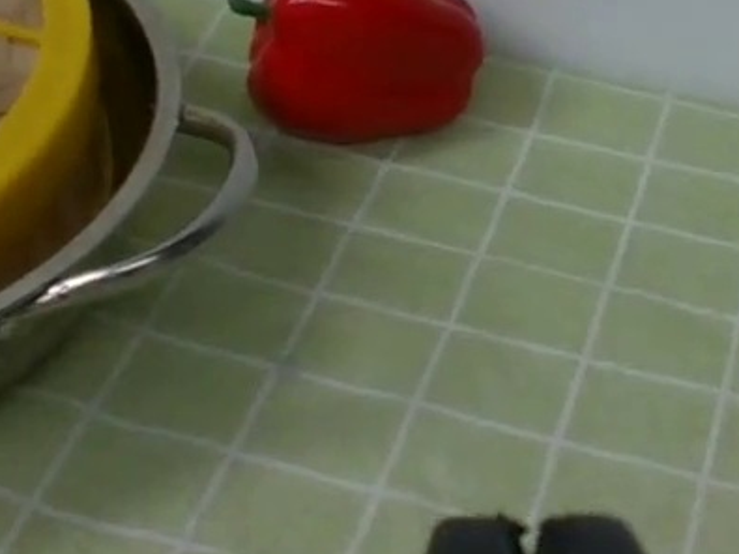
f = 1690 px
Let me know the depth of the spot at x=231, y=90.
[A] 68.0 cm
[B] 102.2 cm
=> A
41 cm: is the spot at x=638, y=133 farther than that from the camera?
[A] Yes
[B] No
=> A
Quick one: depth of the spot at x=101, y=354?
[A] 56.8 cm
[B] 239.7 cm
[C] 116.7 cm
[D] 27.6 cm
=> A
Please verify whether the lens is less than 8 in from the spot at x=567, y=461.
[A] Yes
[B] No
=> B
